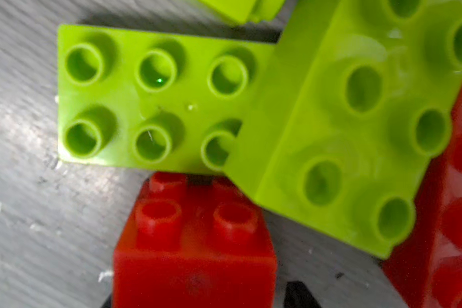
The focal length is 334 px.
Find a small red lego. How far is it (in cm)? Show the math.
Position in the image: (195, 296)
Endpoints: (112, 288), (275, 288)
Span in pixels = 275 - 112 = 163 px
Actual span ≈ 3.1 cm
Depth = focal length × actual span / span in pixels = 334 × 3.1 / 163 = 6.4 cm
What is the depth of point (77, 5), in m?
0.084
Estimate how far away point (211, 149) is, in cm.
7.7
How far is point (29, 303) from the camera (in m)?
0.101
